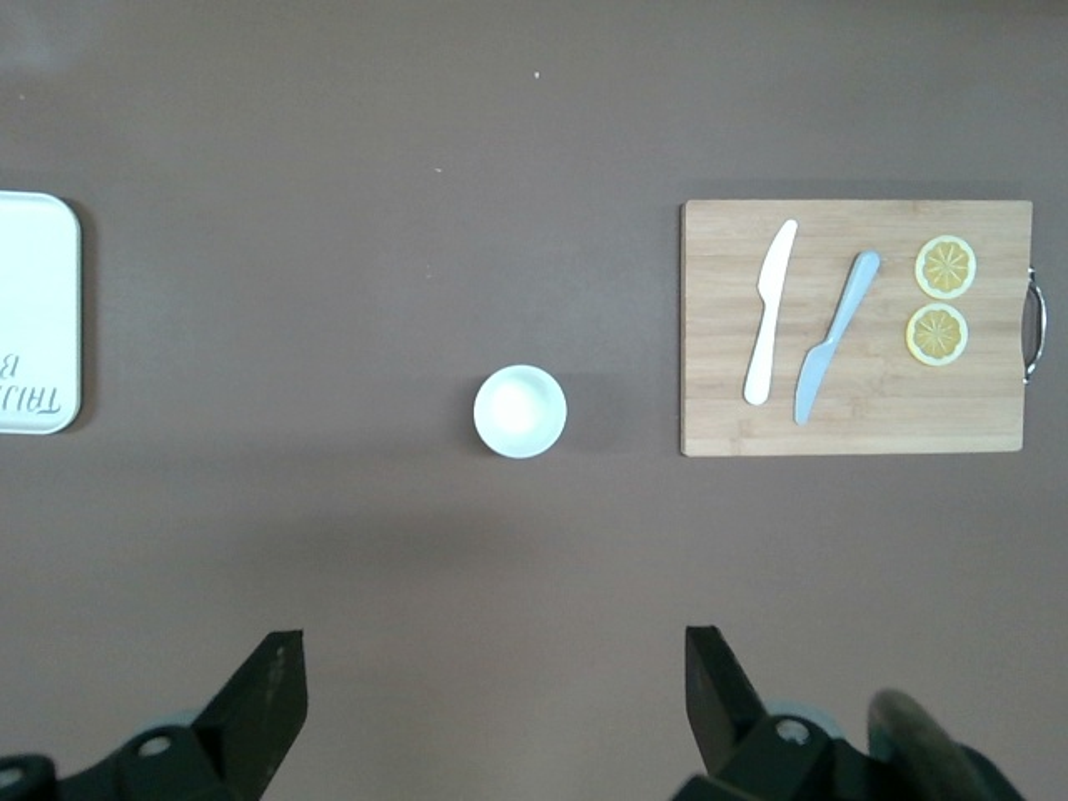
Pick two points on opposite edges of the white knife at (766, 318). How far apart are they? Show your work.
True size ≈ 16.6 cm
Edge pixels: (752, 402), (782, 225)
Size in the image = √((782 − 752)² + (402 − 225)²) = 180 px
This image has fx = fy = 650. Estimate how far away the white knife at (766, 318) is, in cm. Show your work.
Depth = focal length × true size ÷ size in the image = 650 × 16.6 ÷ 180 = 59.9 cm
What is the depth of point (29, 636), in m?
0.62
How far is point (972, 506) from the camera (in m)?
0.63
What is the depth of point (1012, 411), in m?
0.62
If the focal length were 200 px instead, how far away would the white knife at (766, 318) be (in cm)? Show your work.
Depth = focal length × true size ÷ size in the image = 200 × 16.6 ÷ 180 = 18.4 cm
